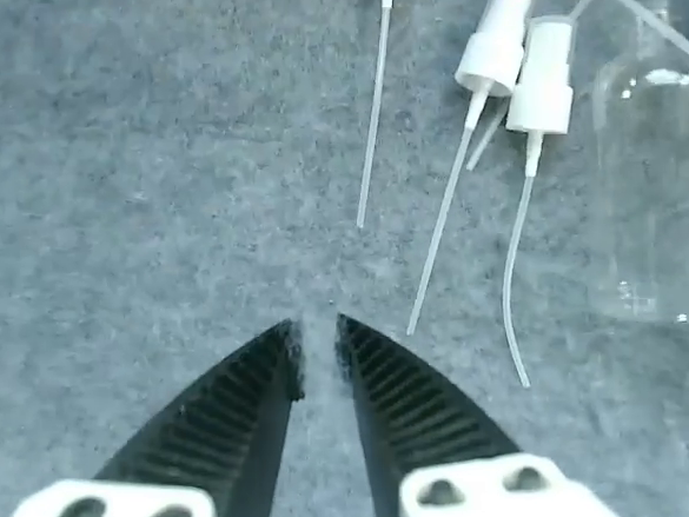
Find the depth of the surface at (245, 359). Around 11.7 cm.
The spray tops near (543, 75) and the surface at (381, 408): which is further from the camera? The spray tops near (543, 75).
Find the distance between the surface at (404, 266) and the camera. Around 23.6 cm.
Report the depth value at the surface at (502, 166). Around 22.5 cm.
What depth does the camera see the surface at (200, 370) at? Around 25.5 cm.
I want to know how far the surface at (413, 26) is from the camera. Around 22.5 cm.
